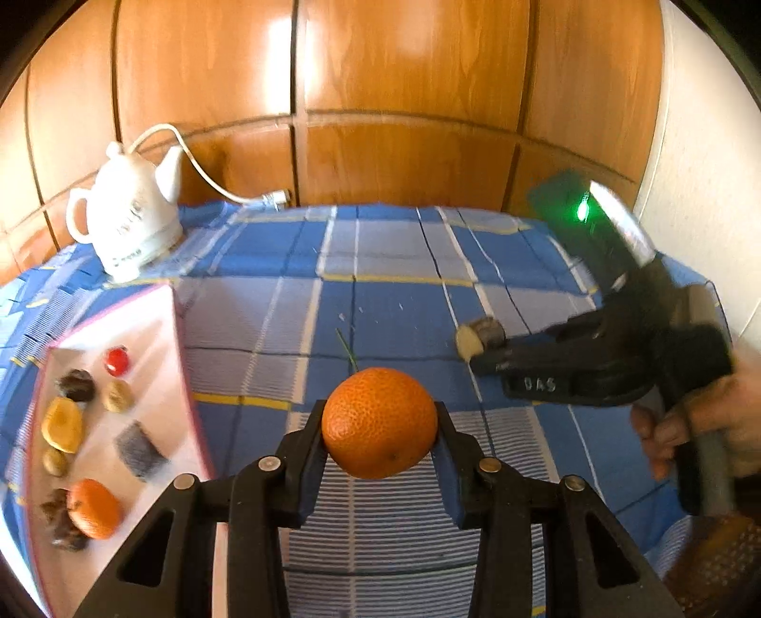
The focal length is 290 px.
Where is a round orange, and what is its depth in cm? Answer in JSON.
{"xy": [379, 417], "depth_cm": 8.9}
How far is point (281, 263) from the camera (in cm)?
31.3
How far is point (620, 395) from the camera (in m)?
0.08
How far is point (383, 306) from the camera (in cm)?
27.3
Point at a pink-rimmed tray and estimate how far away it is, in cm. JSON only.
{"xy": [143, 323], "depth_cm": 22.6}
